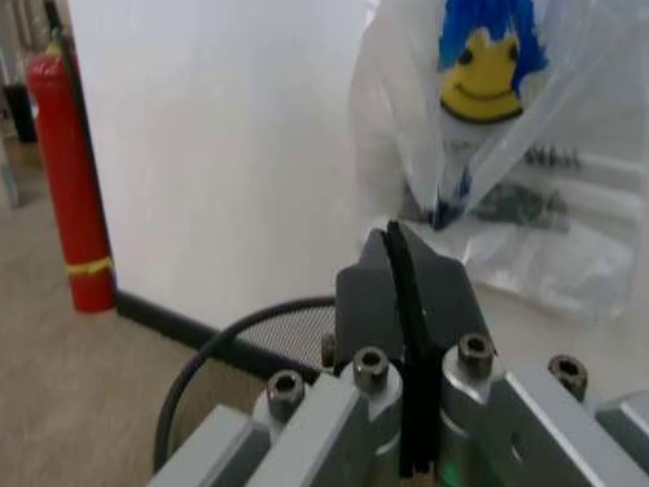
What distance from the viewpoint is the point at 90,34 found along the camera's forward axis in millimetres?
812

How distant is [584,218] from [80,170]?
0.949 metres

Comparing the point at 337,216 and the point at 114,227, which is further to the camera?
the point at 114,227

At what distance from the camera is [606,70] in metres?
0.360

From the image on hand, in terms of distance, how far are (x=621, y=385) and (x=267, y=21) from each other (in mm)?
567

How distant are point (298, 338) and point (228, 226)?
18.9cm

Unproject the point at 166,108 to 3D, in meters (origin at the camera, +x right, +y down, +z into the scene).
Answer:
(-0.274, -0.177, 0.747)

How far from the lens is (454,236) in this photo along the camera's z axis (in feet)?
1.624

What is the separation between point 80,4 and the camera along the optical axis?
2.643ft

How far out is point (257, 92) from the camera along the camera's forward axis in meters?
0.635

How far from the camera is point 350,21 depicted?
53.2 cm

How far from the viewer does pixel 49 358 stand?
862mm

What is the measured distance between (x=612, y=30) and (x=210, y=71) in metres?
0.543

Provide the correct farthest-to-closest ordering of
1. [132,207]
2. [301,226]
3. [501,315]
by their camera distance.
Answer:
1. [132,207]
2. [301,226]
3. [501,315]

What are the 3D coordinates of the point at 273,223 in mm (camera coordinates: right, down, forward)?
(-79, -24, 674)

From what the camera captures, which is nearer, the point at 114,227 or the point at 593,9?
the point at 593,9

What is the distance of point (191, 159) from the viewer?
745 millimetres

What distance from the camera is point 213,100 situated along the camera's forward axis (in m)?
0.685

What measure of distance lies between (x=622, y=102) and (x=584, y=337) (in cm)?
21.1

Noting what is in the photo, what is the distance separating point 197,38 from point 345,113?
277 millimetres

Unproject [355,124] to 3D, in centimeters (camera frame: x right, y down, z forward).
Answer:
(4.0, -11.2, 53.3)

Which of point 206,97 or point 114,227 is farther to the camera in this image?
point 114,227

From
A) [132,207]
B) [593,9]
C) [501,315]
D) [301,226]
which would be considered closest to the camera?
[593,9]
